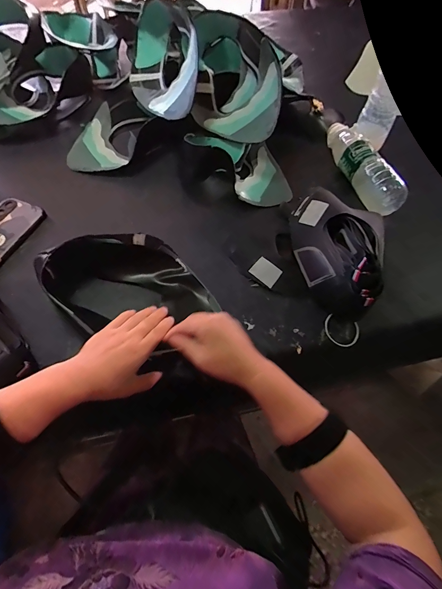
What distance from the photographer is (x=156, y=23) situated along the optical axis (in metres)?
0.616

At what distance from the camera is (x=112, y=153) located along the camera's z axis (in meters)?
0.605

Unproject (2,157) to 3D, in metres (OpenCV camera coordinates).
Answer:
(-0.408, -0.255, 0.589)

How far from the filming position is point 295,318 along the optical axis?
17.50 inches

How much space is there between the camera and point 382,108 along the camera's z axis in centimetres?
59.3

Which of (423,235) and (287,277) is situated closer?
(287,277)

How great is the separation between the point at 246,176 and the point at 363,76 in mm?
463

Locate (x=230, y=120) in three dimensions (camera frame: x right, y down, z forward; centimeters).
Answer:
(1.6, -30.4, 55.9)

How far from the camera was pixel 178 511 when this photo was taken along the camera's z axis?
38.9 centimetres

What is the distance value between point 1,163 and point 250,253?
1.621 ft

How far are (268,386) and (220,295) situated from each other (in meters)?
0.190

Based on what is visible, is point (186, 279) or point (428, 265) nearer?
point (186, 279)

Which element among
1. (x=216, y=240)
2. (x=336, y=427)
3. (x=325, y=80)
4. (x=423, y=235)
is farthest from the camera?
(x=325, y=80)

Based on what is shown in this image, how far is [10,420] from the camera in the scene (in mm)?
263

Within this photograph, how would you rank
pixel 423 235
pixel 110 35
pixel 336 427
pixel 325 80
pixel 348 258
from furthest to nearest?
pixel 325 80, pixel 110 35, pixel 423 235, pixel 348 258, pixel 336 427

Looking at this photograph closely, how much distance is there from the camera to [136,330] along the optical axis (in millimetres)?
361

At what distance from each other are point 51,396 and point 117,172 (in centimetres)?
43.2

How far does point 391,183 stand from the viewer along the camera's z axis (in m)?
0.524

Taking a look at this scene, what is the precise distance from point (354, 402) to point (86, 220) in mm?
990

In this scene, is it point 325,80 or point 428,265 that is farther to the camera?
point 325,80

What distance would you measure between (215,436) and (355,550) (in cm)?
34.7

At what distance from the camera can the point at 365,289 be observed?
39.1 cm

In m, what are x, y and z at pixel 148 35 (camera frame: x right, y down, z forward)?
(-0.142, -0.506, 0.629)
